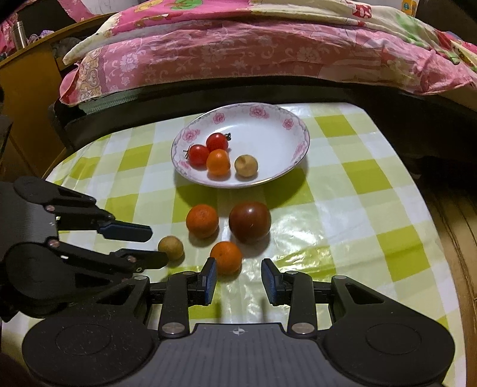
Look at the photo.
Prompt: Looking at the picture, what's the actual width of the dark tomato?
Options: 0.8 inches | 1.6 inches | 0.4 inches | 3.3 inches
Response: 1.6 inches

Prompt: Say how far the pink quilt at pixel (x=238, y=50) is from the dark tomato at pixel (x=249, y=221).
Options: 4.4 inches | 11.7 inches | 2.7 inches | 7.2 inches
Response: 11.7 inches

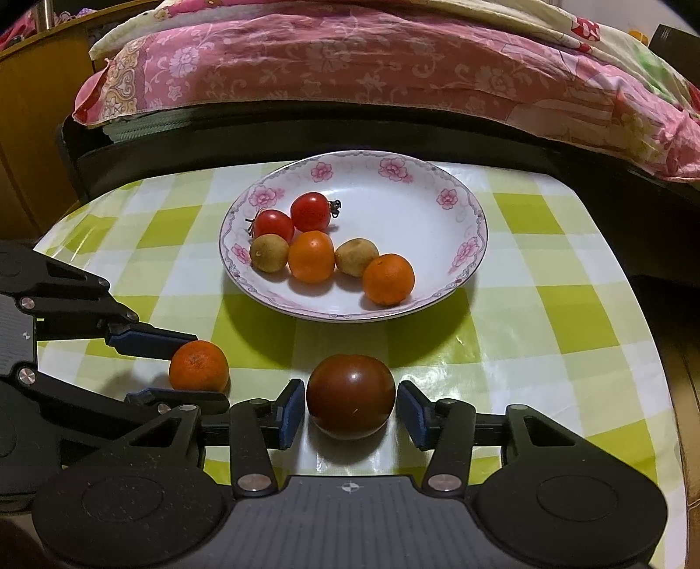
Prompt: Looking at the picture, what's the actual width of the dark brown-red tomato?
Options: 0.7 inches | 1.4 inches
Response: 1.4 inches

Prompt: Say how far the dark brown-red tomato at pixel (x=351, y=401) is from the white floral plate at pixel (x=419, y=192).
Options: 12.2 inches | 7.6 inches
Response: 7.6 inches

